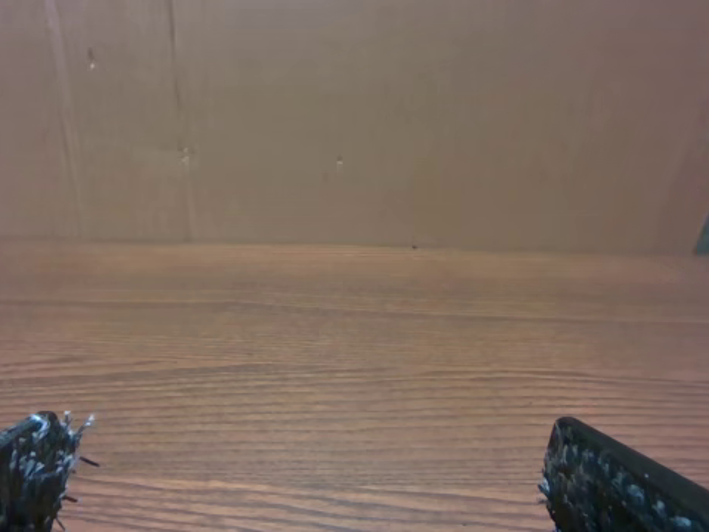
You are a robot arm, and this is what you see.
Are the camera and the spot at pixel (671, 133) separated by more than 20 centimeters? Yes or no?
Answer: yes
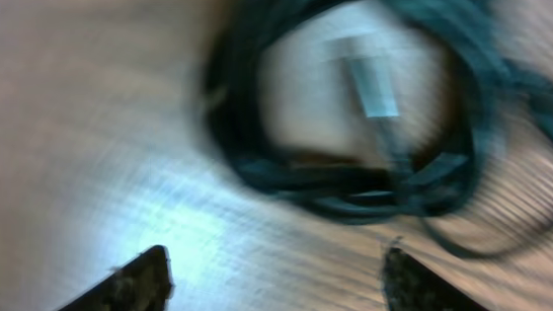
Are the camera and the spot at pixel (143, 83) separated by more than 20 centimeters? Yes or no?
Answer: no
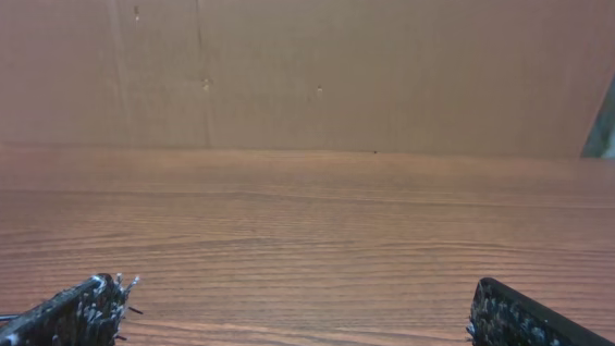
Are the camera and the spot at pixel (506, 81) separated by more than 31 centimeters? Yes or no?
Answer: yes
